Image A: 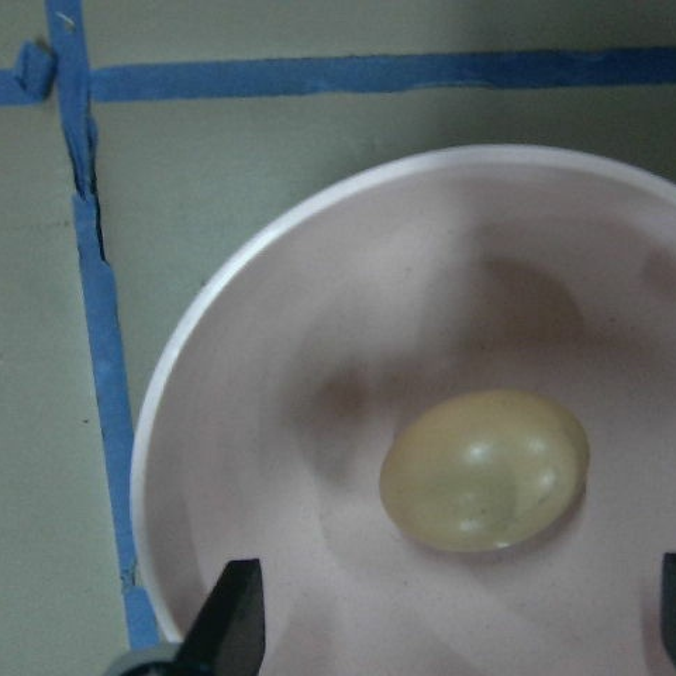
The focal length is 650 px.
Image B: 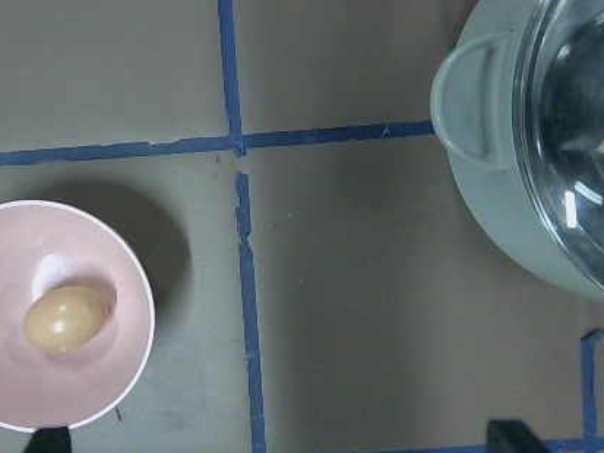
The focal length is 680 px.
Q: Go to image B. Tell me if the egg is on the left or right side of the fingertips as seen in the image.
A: left
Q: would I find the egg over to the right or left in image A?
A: right
